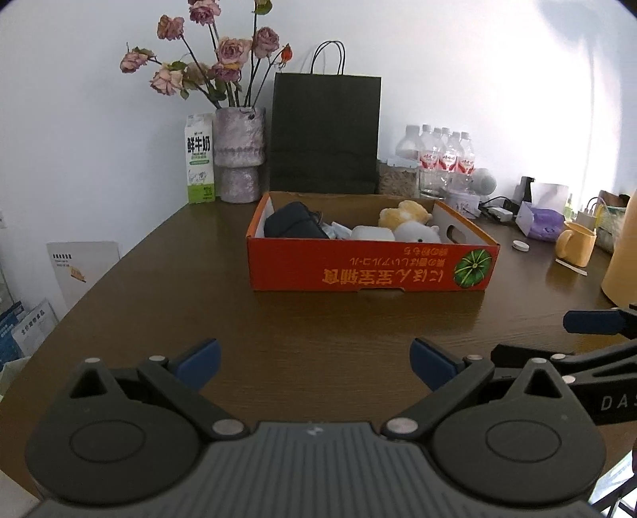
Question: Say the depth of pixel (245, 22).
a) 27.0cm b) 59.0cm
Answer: b

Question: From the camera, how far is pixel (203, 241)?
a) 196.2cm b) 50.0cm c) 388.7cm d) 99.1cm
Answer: b

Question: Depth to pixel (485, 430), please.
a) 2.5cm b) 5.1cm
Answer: b

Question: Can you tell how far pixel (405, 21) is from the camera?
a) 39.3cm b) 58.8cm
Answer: b

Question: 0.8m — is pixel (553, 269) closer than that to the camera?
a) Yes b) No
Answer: a

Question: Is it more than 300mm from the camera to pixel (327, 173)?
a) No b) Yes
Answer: b

